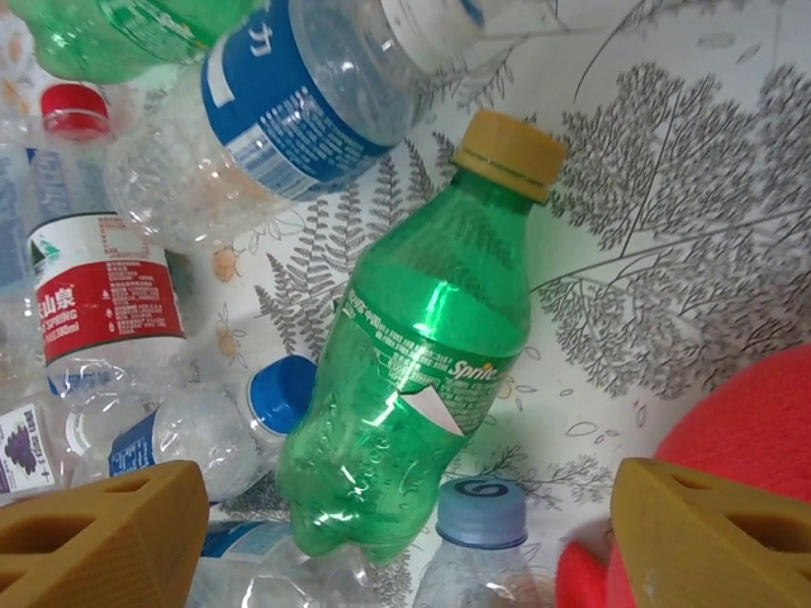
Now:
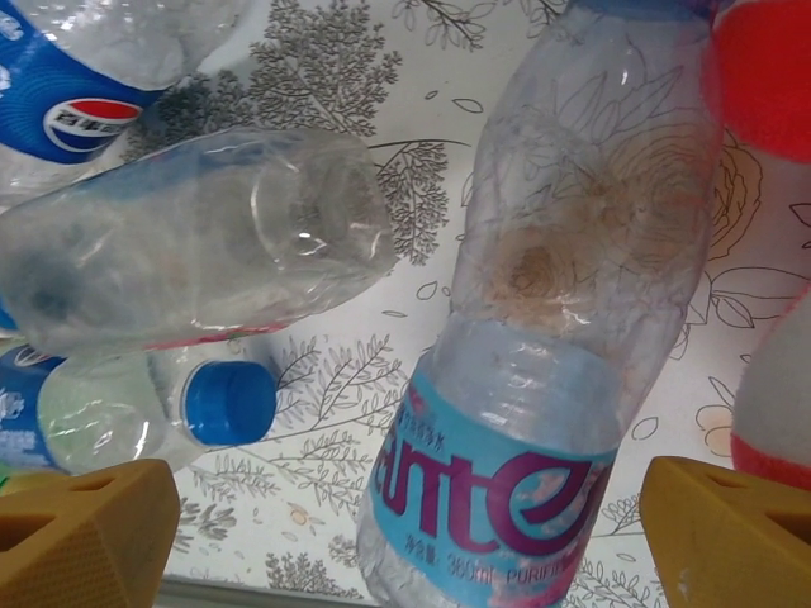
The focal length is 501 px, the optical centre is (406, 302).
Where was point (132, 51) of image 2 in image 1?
[225, 489]
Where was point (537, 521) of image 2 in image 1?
out of view
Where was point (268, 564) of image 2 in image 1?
out of view
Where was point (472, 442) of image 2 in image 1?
out of view
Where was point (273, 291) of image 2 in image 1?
out of view
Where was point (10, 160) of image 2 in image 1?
hidden
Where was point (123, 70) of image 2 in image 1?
[220, 496]
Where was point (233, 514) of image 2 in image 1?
out of view
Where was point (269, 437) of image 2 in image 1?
out of view
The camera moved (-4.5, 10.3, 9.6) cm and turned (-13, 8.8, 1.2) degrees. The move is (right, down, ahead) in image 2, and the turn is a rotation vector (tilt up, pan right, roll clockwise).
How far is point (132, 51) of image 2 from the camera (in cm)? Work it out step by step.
Same point in image 1: (225, 489)
Lens distortion: small
Corrected for the turn = (225, 489) rotated by (13, -8.8, -1.2) degrees = (149, 380)
Parallax in y = 380 - 51 = 329 px
Pixels from centre = 380 - 302 = 78 px
Depth = (focal length × move down - pixels from centre × move ahead) / parallax = (501 × 10.3 - 78 × 9.6) / 329 = (5160.3 - 748.8) / 329 = 4411.5 / 329 = 13.4 cm
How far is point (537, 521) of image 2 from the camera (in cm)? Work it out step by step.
Same point in image 1: out of view, so can't triangulate
Estimated depth ≈ 8.7 cm
